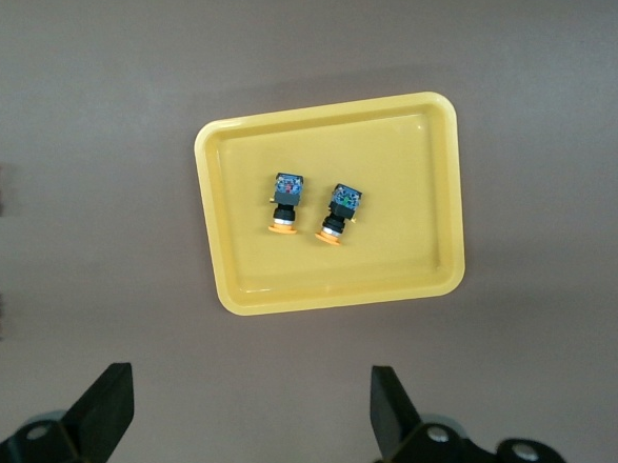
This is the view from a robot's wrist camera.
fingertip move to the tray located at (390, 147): 15.6 centimetres to the right / 12.2 centimetres up / 39.3 centimetres forward
